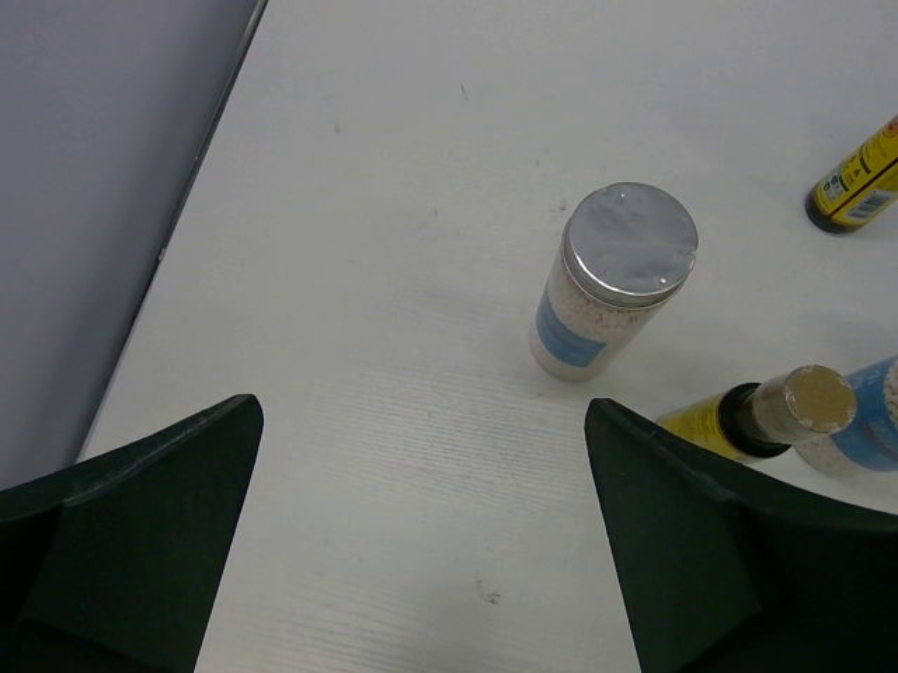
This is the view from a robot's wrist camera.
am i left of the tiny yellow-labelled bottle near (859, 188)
Yes
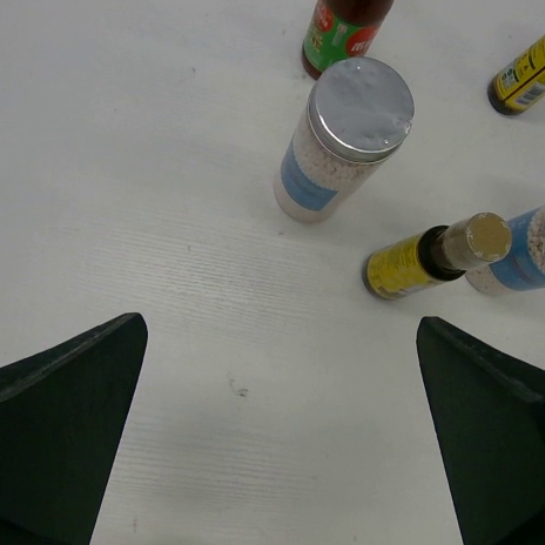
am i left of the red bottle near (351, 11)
Yes
